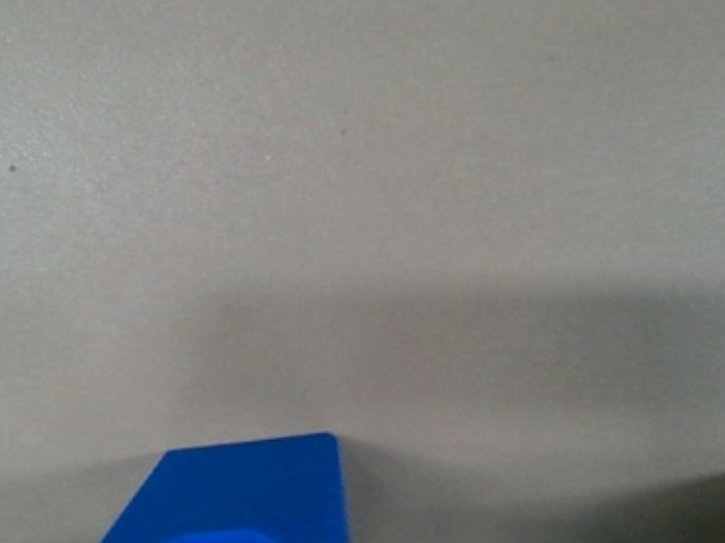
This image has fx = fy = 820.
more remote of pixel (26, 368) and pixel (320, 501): pixel (26, 368)
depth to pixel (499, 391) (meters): 0.209
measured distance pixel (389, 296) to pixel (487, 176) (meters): 0.038
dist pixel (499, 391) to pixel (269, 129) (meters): 0.088
